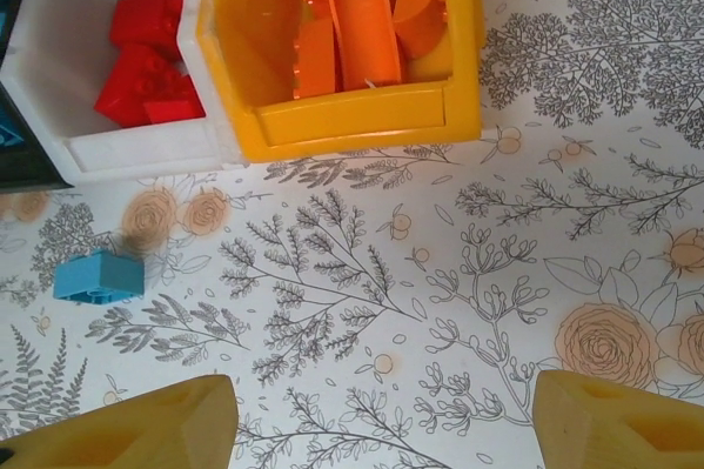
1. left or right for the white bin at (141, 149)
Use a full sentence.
To center on the white bin at (141, 149), the arm must translate left.
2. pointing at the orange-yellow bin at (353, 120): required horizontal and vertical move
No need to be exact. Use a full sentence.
Aligning the claw with the orange-yellow bin at (353, 120) in the tool frame takes 1 cm to the left and 2 cm up.
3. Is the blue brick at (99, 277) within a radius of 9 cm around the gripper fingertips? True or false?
False.
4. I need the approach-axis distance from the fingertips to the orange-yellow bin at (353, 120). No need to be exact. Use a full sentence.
The remaining forward travel before the fingers are even with the orange-yellow bin at (353, 120) is 15 cm.
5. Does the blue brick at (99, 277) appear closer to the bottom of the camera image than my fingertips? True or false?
False.
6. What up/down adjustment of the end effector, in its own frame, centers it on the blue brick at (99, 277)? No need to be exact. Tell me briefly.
Shift 6 cm down.
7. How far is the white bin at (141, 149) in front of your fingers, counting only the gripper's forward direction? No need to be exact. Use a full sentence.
The white bin at (141, 149) lies ahead of the gripper tips, along the gripper axis, by 17 cm.
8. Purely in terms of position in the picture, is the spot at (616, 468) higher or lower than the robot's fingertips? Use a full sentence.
In the picture, the spot at (616, 468) appears lower than the robot's fingertips.
